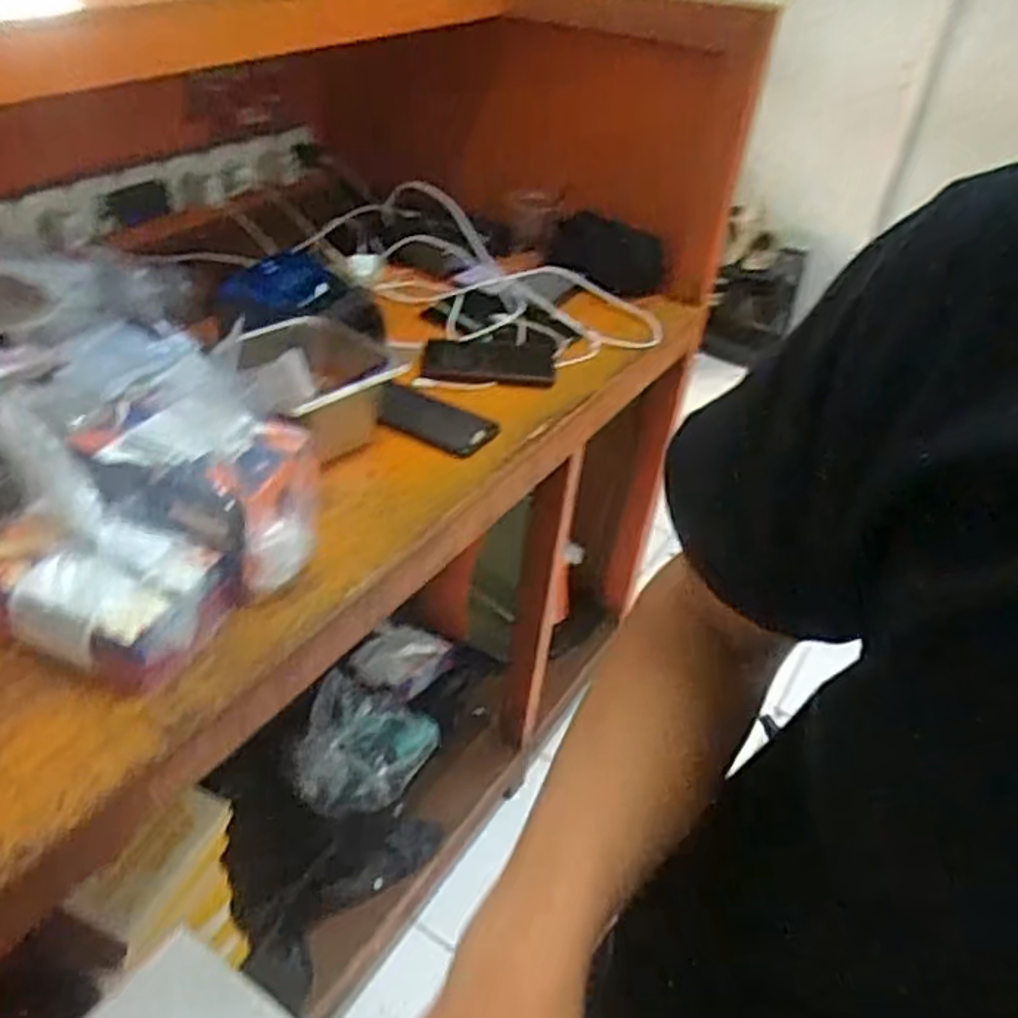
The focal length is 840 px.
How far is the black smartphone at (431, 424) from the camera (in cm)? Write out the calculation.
Opposite edges: (380, 396), (488, 443)
Physical size parallel to the image plane ≈ 13.5 cm
Size in the image = sqrt((488 - 380)^2 + (443 - 396)^2) = 118 px
Distance = focal length * physical size / size in the image = 840 * 13.5 / 118 = 96.1 cm
